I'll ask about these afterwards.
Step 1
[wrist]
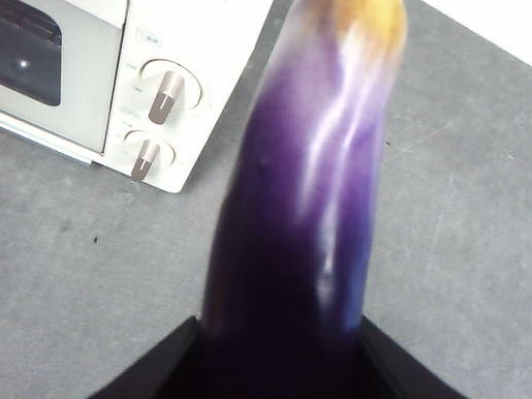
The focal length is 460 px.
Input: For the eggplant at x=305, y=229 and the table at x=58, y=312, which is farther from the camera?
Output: the table
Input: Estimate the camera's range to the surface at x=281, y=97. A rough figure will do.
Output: 10 cm
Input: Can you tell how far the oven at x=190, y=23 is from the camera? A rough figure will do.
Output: 24 cm
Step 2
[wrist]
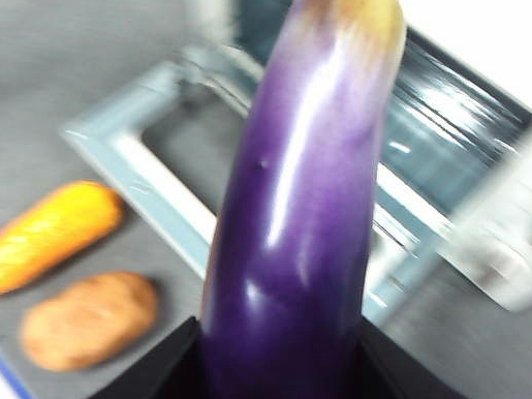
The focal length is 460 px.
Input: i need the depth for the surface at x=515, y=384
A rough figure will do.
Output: 37 cm
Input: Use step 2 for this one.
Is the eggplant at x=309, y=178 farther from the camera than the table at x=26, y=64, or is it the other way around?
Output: the table
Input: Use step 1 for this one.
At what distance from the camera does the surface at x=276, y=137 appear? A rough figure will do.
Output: 10 cm
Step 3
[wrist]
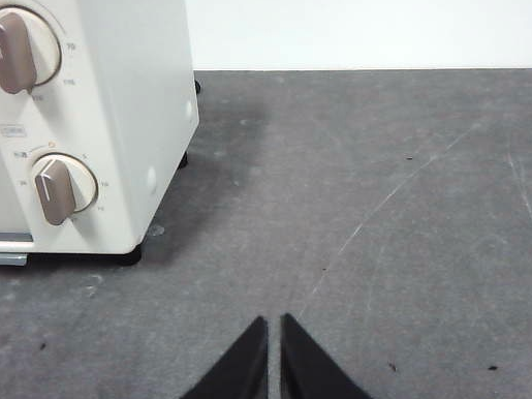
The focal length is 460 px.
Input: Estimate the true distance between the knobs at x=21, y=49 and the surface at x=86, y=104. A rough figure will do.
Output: 4 cm
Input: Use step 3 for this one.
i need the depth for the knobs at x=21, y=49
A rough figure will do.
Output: 22 cm
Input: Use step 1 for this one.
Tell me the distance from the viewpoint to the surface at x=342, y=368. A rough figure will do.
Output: 10 cm
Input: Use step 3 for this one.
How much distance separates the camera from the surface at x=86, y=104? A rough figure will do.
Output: 24 cm
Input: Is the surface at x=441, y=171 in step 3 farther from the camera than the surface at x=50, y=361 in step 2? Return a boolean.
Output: true
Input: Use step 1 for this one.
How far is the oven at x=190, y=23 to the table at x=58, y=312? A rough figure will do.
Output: 23 cm
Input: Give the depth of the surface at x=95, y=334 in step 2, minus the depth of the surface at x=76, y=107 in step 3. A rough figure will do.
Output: 8 cm
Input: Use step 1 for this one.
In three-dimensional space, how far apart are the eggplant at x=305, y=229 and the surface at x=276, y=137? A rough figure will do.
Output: 2 cm
